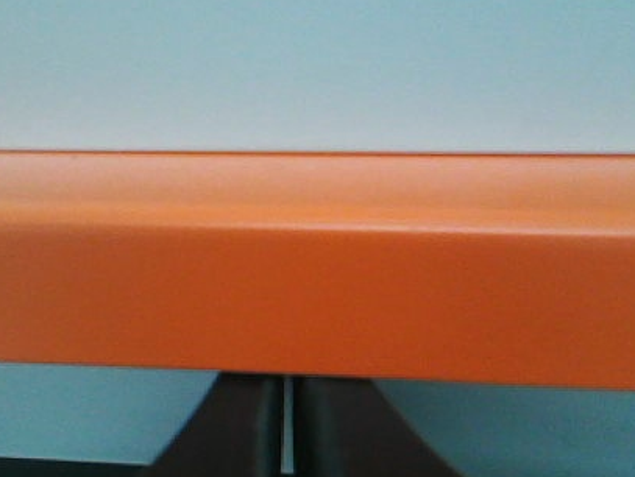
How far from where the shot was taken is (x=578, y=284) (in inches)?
3.56

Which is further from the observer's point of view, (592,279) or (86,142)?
(86,142)

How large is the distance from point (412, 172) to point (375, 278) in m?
0.018

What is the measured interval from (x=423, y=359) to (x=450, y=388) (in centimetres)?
12.1

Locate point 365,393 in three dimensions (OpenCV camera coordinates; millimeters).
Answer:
(6, 19, 95)

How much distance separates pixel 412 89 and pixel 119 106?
41 mm

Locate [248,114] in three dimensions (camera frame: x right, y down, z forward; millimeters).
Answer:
(-9, -17, 105)

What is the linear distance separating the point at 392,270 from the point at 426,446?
0.020m

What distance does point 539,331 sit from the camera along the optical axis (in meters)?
0.093

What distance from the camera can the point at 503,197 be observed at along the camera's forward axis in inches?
3.77

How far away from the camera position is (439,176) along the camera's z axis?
0.101 m

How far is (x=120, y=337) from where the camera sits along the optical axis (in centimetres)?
9.7

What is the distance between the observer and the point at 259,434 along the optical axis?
8.7cm

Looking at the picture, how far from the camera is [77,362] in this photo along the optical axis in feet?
0.320

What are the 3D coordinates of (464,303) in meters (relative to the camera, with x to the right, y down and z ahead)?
(0.017, 0.008, 0.094)

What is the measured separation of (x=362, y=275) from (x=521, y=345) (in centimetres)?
2.0

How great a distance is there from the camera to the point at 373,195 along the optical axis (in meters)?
0.096

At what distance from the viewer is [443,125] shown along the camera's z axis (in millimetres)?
104
